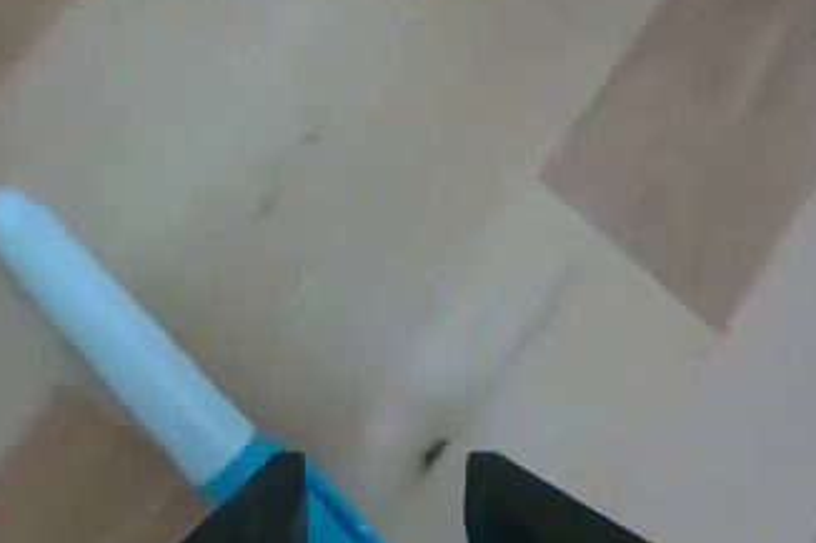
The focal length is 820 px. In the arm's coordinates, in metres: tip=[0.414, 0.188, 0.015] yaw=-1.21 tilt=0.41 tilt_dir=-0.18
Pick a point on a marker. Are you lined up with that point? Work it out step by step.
Marker: pixel (209, 436)
Where the gripper would land: (340, 453)
Offset right in the image ≈ -0.022 m
Offset up in the image ≈ 0.004 m
Image right, in the arm's axes = (cos(yaw), sin(yaw)) = (cos(-1.21), sin(-1.21)) = (0.353, -0.936)
Image up, in the arm's axes = (-sin(yaw), cos(yaw)) = (0.936, 0.353)
Move = offset right * image right + offset up * image up = -0.022 * (0.353, -0.936) + 0.004 * (0.936, 0.353) = (-0.004, 0.022) m
Target = tip + move = (0.414, 0.188) + (-0.004, 0.022) = (0.410, 0.210) m
Length of the move = sqrt((-0.004)^2 + 0.022^2) = 0.022 m
Lined up (within 0.02 m)? 0.022 >= 0.02, so no
